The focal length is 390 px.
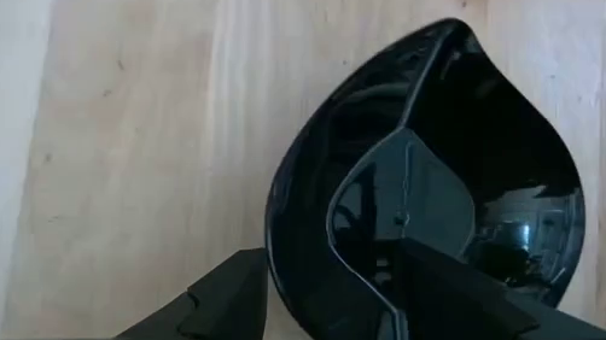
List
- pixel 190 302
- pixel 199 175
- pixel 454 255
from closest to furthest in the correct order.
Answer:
1. pixel 190 302
2. pixel 454 255
3. pixel 199 175

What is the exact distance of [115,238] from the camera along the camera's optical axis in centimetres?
11.3

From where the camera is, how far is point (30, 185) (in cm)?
11.1

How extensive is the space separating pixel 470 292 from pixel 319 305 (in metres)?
0.036

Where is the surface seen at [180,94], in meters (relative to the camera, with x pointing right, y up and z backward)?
(-0.038, 0.023, -0.121)

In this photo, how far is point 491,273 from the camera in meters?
0.099

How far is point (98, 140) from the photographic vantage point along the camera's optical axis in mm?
115

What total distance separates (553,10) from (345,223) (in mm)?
121

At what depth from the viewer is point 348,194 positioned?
3.83 inches

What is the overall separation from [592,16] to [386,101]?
0.355 feet

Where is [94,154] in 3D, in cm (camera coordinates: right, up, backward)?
(-6.2, 0.4, -11.5)

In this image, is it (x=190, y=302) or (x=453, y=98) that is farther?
(x=453, y=98)

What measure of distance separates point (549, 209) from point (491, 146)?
2.2 cm

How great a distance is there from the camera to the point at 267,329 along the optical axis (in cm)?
11.6

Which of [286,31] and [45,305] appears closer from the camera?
[45,305]

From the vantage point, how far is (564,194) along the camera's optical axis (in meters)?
0.102

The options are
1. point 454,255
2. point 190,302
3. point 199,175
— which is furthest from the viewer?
point 199,175

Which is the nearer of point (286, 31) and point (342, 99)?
point (342, 99)

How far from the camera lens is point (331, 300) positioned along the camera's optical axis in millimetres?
93

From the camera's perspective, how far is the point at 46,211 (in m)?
0.111

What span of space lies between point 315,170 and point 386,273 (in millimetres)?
31

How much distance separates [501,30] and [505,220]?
7.8cm

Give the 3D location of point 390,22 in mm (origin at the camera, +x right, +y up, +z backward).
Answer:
(30, 51, -136)
